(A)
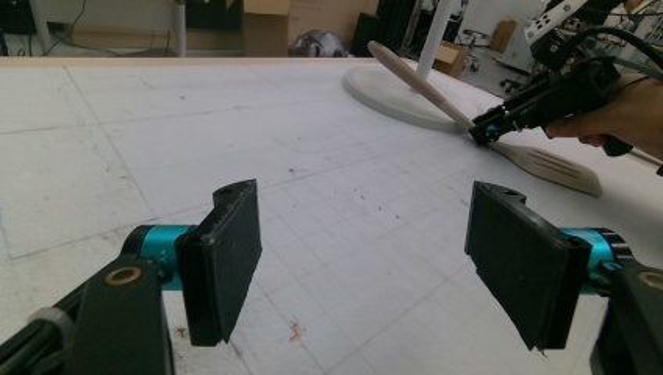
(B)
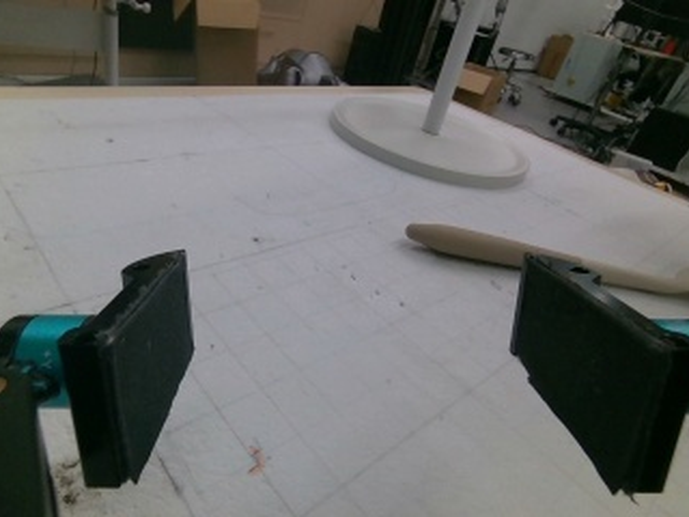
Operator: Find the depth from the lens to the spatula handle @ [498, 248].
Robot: Roughly 29.8 centimeters.
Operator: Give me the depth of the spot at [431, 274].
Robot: The camera is 27.8 centimeters from the spot at [431, 274].
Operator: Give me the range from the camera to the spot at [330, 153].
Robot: Approximately 40.3 centimeters.
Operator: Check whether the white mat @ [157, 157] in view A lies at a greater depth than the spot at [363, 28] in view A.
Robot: No
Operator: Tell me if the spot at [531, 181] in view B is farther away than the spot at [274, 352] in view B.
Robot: Yes
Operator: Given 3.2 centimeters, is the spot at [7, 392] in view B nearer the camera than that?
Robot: No
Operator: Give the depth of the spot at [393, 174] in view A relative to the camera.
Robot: About 29.3 centimeters from the camera.
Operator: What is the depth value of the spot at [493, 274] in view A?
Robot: 9.2 centimeters or so.
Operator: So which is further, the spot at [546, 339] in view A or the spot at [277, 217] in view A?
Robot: The spot at [277, 217] in view A is further.
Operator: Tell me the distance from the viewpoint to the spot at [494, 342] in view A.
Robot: 17.2 centimeters or so.
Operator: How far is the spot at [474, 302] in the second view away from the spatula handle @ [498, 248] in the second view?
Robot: They're about 5.2 centimeters apart.
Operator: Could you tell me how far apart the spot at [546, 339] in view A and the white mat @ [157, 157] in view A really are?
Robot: Around 24.6 centimeters.
